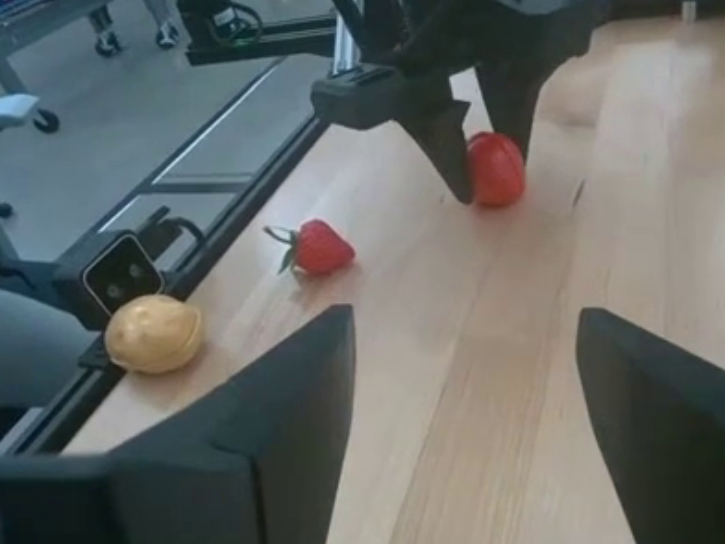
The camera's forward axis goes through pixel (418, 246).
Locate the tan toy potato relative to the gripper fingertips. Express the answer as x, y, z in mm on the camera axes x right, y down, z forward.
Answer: (-148, 26, 209)
